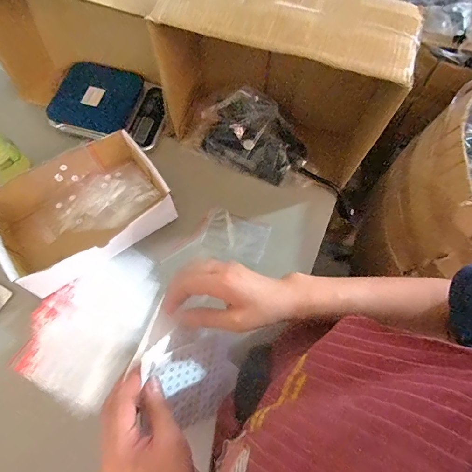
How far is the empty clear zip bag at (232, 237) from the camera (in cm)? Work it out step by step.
Edges: (203, 228), (265, 248)
Physical span ≈ 10.6 cm
Apparent span = √((265 − 203)² + (248 − 228)²) = 65 px
Focal length ≈ 330 px
Depth = focal length × physical span / apparent span = 330 × 10.6 / 65 = 53.8 cm
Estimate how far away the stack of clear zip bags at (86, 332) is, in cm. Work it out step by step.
Edges: (137, 251), (48, 394)
Physical span ≈ 23.9 cm
Apparent span = √((137 − 48)² + (394 − 251)²) = 168 px
Depth = focal length × physical span / apparent span = 330 × 23.9 / 168 = 46.9 cm
